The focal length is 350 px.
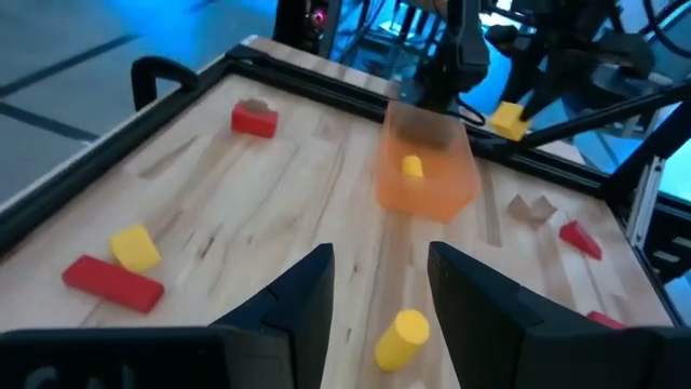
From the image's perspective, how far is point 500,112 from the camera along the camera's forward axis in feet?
1.329

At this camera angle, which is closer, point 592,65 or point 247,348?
point 247,348

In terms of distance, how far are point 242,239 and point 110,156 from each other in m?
0.186

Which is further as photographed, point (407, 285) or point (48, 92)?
point (48, 92)

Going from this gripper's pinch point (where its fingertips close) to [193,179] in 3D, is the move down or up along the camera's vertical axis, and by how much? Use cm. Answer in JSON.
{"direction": "up", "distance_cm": 4.1}

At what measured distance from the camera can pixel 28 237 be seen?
31.9 cm

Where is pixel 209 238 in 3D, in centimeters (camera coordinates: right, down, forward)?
(-14.7, 4.2, 36.9)

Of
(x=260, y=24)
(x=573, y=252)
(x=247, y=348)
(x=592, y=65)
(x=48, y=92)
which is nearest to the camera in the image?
(x=247, y=348)

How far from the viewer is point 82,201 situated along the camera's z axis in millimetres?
361

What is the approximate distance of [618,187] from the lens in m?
0.619

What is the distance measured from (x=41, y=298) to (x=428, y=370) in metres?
0.340

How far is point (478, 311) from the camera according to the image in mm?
73

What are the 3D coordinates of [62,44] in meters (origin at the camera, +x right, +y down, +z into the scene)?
(-1.759, -0.940, 2.123)

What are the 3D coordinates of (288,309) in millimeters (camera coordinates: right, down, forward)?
(-11, 21, 65)

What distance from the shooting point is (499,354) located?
0.065 meters

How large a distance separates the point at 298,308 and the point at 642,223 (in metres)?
0.695

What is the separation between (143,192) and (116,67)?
2225mm

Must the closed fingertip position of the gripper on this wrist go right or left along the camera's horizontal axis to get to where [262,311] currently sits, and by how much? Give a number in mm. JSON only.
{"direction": "left", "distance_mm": 26}

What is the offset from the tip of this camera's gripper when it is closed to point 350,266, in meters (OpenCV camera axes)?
(-0.009, 0.057, 0.280)

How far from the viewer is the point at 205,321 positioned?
30.7cm

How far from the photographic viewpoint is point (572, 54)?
1.169ft

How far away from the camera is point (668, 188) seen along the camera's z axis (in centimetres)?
62.7

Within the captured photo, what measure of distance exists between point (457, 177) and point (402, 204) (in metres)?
0.103

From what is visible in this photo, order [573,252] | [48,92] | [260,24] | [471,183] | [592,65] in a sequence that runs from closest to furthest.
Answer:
[592,65] → [471,183] → [573,252] → [48,92] → [260,24]

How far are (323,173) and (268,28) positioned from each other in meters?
3.005

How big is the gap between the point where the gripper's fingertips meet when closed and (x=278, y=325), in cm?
5.5

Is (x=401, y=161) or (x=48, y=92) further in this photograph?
(x=48, y=92)
